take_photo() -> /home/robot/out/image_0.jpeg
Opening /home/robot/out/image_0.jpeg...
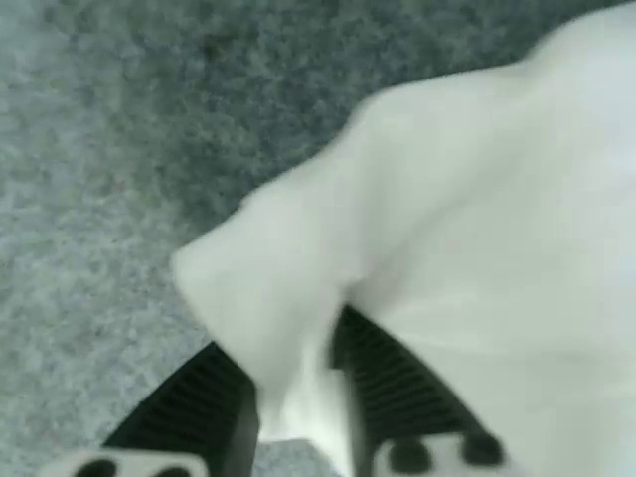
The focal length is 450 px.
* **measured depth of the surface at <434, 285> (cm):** 11
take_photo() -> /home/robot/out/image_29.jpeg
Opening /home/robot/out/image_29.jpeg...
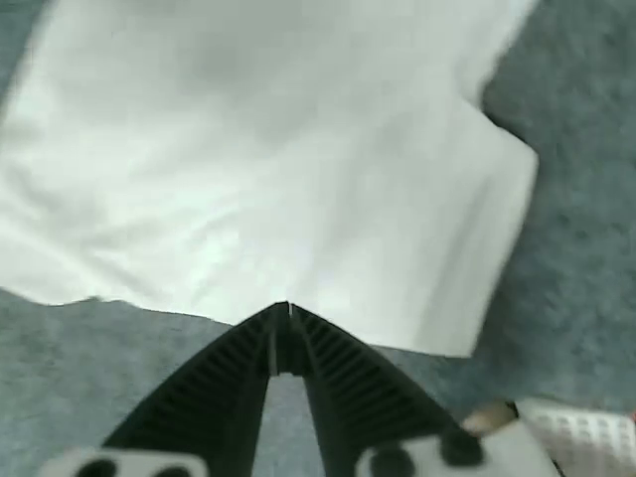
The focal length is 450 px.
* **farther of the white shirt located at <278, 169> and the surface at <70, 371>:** surface at <70, 371>
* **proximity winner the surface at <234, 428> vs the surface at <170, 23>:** surface at <234, 428>
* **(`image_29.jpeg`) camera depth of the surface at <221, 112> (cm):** 18
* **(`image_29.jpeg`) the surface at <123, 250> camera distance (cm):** 20
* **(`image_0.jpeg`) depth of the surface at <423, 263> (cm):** 11
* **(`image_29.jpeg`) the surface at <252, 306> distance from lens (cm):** 21
